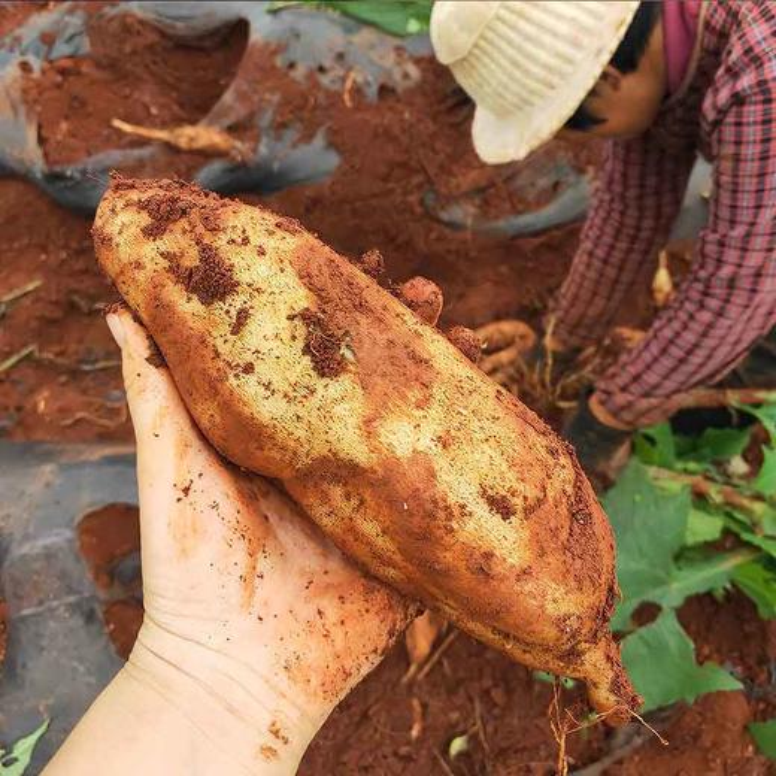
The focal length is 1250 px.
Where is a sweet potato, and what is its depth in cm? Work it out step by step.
Pixel: (372, 424)
Endpoints: (112, 187), (636, 697)
Apparent span = √((636 - 112)² + (697 - 187)²) = 731 px
Real span ≈ 22.0 cm
Distance from the camera = focal length × real span / apparent span = 1250 × 22.0 / 731 = 37.6 cm
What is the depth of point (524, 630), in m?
0.379
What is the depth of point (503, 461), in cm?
37.5
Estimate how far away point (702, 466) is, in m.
0.554
